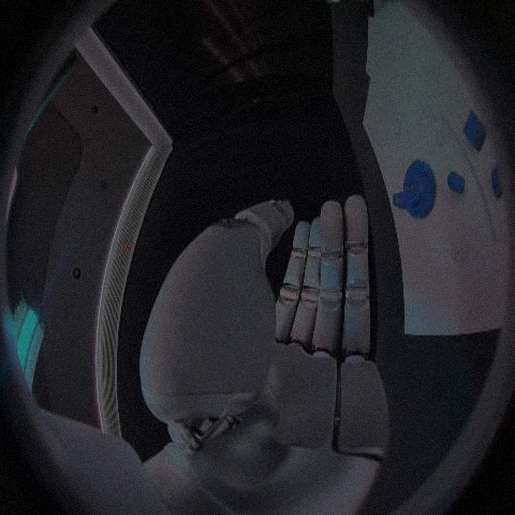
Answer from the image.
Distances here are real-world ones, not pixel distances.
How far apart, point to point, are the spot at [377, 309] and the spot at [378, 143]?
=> roughly 298 millimeters
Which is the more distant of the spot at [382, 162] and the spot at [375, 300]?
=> the spot at [375, 300]
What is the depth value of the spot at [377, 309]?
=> roughly 262 millimeters
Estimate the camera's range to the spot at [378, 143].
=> roughly 219 millimeters
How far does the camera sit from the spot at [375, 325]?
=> roughly 257 millimeters
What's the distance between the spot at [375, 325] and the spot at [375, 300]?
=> roughly 46 millimeters
